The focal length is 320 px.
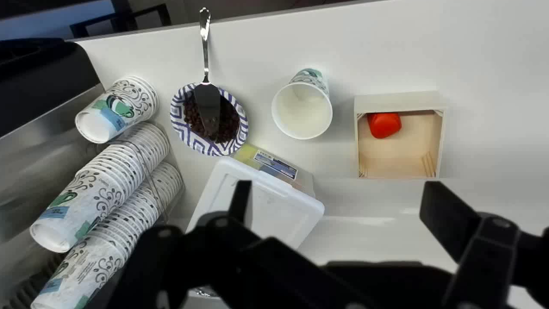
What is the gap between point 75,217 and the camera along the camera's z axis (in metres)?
0.461

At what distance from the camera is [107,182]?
51.6 cm

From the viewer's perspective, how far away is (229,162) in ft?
1.687

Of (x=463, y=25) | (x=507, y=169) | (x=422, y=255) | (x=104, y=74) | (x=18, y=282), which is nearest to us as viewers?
(x=463, y=25)

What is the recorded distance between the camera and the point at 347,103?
1.797 feet

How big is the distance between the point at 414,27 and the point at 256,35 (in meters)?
0.243

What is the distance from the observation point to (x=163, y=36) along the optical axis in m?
0.559

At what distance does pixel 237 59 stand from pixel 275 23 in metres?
0.090

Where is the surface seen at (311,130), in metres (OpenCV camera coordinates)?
(0.058, -0.037, 0.490)

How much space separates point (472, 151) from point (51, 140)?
2.366 feet

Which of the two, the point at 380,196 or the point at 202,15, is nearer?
the point at 202,15

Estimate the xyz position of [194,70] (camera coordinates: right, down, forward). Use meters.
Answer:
(-0.147, -0.154, 0.580)

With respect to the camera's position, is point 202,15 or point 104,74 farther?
point 104,74

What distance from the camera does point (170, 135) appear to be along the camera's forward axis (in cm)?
67.0

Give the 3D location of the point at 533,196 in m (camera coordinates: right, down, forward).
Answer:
(0.463, 0.076, 0.563)

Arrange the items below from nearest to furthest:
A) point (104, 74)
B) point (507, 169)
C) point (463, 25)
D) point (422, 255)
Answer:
point (463, 25) → point (507, 169) → point (104, 74) → point (422, 255)

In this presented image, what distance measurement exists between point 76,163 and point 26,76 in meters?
0.167

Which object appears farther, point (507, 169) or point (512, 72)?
point (507, 169)

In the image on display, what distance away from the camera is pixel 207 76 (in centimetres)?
56.1

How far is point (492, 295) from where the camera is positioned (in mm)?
72

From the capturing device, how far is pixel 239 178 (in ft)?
1.720

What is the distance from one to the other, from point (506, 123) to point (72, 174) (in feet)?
2.470

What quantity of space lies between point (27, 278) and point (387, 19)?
68.5 centimetres
